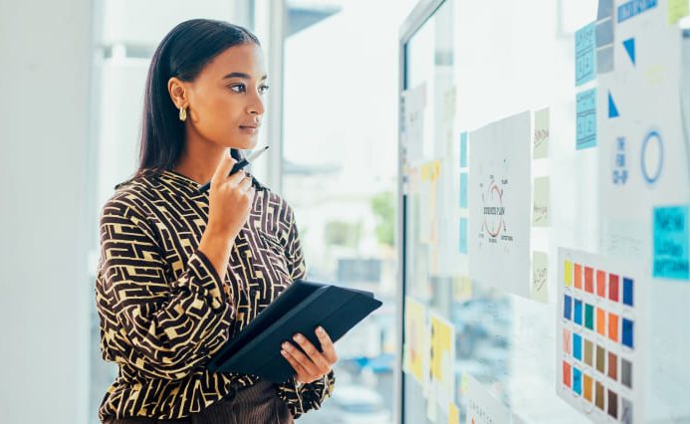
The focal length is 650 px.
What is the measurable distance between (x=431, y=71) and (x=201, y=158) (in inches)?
22.4

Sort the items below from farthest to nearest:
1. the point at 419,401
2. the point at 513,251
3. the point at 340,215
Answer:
the point at 340,215
the point at 419,401
the point at 513,251

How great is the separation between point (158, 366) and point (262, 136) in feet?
4.38

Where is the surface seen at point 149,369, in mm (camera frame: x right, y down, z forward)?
(-306, 248, 1025)

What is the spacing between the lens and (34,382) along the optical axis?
2.03m

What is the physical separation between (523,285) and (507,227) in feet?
0.33

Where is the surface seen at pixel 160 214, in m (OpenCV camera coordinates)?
(-0.31, 0.00, 1.09)

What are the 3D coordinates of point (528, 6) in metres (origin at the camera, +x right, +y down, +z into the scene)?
(0.27, -0.30, 0.96)

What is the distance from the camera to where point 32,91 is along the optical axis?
80.4 inches

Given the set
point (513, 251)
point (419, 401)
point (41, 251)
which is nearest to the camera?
point (513, 251)

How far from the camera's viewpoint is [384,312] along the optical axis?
101 inches

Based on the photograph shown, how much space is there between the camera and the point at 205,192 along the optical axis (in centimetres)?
117

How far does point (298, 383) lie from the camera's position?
1.19 metres

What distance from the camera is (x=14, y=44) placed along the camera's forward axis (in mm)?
2033

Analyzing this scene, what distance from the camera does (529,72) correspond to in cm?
94

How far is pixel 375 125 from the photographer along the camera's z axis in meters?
2.34

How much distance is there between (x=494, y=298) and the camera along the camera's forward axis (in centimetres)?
109

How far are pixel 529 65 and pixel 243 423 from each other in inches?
28.7

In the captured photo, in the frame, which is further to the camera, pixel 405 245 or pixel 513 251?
pixel 405 245

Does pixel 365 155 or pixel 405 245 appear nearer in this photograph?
pixel 405 245

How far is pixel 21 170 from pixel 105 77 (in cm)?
42

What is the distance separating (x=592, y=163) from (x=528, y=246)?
229 mm

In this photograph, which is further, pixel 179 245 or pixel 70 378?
pixel 70 378
